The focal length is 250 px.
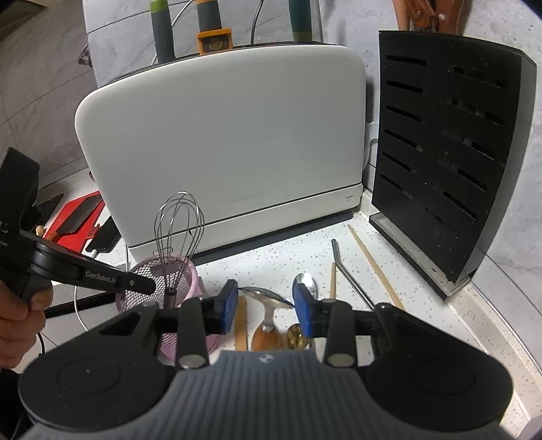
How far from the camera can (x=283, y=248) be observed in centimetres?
38.5

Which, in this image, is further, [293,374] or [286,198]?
[286,198]

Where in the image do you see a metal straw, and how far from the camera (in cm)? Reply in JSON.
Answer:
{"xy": [352, 281], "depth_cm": 31.4}

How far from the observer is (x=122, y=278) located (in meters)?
0.193

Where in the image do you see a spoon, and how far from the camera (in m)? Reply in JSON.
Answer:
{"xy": [271, 301], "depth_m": 0.313}

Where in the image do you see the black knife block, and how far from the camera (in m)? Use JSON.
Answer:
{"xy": [446, 162], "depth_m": 0.182}

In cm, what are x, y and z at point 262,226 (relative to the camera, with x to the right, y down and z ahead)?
(-0.6, -0.1, 37.9)

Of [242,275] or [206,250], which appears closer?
[242,275]

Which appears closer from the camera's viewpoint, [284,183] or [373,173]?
[284,183]

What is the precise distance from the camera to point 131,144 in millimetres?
248

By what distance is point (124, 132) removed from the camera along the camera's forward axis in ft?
0.776

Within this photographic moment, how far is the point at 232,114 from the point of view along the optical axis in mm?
268

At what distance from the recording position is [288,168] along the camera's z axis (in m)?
0.335

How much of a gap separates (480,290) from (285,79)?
0.345 m

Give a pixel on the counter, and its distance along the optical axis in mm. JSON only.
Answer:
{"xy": [271, 260], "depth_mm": 369}

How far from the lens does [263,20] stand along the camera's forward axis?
32.0 centimetres

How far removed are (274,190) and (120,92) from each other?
9.31 inches

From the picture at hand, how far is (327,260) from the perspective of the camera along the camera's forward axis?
35.6 centimetres

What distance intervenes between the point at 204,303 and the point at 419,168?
0.778 ft

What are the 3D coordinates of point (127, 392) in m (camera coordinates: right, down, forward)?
(-0.031, 0.036, 0.040)

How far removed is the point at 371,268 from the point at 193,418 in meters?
0.336
